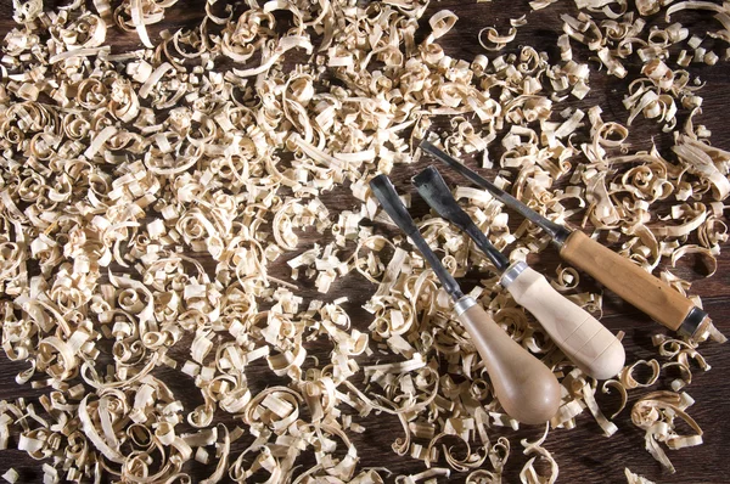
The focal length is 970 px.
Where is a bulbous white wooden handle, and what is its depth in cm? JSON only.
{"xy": [511, 369], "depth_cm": 73.2}
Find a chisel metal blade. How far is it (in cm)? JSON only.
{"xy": [500, 195], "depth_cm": 80.8}
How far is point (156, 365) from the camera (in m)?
0.803
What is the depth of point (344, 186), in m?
0.834
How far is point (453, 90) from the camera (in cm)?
84.1
